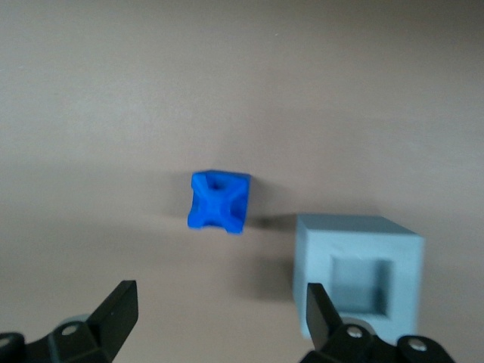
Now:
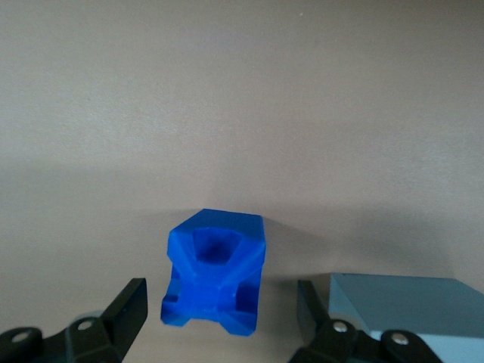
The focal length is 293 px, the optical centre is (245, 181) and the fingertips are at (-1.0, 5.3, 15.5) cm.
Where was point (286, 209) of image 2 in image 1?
[266, 169]
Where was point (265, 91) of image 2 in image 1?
[252, 88]
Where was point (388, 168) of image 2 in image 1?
[337, 141]
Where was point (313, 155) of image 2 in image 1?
[286, 132]
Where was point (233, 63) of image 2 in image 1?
[229, 68]
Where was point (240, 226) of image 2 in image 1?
[234, 175]
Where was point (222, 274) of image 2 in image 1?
[223, 197]
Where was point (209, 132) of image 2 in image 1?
[214, 117]
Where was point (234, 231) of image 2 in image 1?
[230, 176]
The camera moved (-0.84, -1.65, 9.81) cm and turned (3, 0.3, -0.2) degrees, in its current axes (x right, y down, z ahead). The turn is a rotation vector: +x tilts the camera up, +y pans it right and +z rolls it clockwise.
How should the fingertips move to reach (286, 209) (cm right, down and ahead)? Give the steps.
In image 1: (266, 169)
Lens distortion: small
With the camera's turn undone = (266, 169) rotated by (-3, -0.3, 0.2) degrees = (264, 184)
Parallax in y = 184 − 209 = -25 px
Pixels from centre = 184 − 181 = 3 px
Depth = (focal length × move down − pixels from centre × move ahead) / parallax = (293 × (-1.65) − 3 × 9.81) / (-25) = (-483.45 − 29.43) / (-25) = -512.88 / (-25) = 20.5 cm
Right of the camera = (x − centre x) × depth / focal length = (286 − 245) × 20.5 / 293 = 2.9 cm
Down from the camera = (y − centre y) × depth / focal length = (209 − 181) × 20.5 / 293 = 2.0 cm
Offset = (right, down, depth) − fingertips = (2.9, 2.0, 20.5) − (-1.0, 5.3, 15.5) = (3.9, -3.3, 5.0) cm
If I closed now, would that point be between the fingertips? no
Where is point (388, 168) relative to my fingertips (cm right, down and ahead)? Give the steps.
In image 1: (337, 141)
Lens distortion: small
With the camera's turn undone = (337, 141) rotated by (-3, -0.3, 0.2) degrees = (335, 157)
Parallax in x = 335 − 388 = -53 px
Pixels from centre = 335 − 245 = 90 px
Depth = (focal length × move right − pixels from centre × move ahead) / parallax = (293 × (-0.84) − 90 × 9.81) / (-53) = (-246.12 − 882.9) / (-53) = -1129.02 / (-53) = 21.3 cm
Right of the camera = (x − centre x) × depth / focal length = (388 − 245) × 21.3 / 293 = 10.4 cm
Down from the camera = (y − centre y) × depth / focal length = (168 − 181) × 21.3 / 293 = -0.9 cm
Offset = (right, down, depth) − fingertips = (10.4, -0.9, 21.3) − (-1.0, 5.3, 15.5) = (11.4, -6.2, 5.8) cm
If I closed now, would that point be between the fingertips? no
